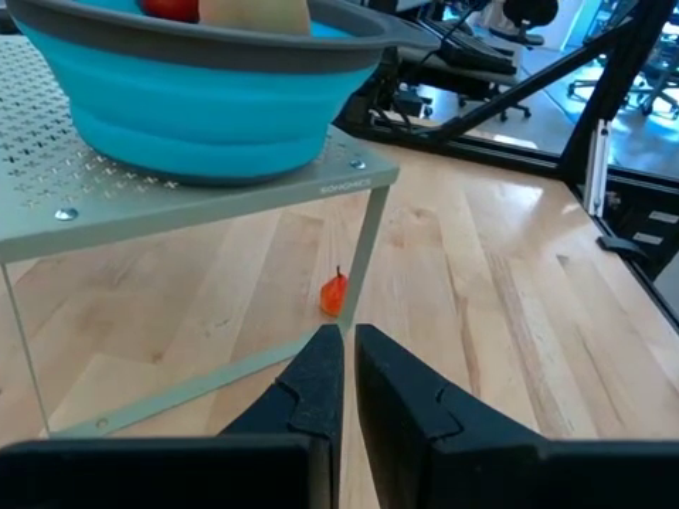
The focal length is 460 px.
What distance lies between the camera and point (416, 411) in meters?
0.07

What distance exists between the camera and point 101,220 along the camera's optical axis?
0.629ft

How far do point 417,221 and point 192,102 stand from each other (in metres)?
0.42

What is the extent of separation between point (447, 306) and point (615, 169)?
1.836 feet

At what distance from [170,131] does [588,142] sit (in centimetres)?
72.6

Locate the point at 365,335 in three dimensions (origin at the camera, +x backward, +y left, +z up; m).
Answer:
(-0.099, -0.005, -0.017)

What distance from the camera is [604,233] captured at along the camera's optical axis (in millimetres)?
651

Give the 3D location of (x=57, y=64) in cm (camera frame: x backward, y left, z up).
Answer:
(-18.4, 11.9, 8.1)

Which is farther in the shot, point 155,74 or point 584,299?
point 584,299

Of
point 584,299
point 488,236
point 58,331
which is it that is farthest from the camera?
point 488,236

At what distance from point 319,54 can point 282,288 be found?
26.2 cm

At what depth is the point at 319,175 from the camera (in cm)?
27.0

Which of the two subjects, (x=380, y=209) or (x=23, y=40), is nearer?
(x=380, y=209)

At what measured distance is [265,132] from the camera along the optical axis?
20.7 cm

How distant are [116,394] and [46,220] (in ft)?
0.50

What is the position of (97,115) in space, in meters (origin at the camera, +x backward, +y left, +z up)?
(-0.201, 0.111, 0.064)

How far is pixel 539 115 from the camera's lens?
4.42 m

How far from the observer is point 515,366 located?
15.53 inches

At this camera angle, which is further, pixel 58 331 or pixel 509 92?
pixel 509 92

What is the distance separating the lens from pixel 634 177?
80.5cm

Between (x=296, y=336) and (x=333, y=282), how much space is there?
0.06m

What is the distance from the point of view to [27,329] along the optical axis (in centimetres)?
31.5

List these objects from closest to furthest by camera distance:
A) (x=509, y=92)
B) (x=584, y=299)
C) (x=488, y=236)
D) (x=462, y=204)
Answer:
(x=584, y=299) → (x=488, y=236) → (x=462, y=204) → (x=509, y=92)
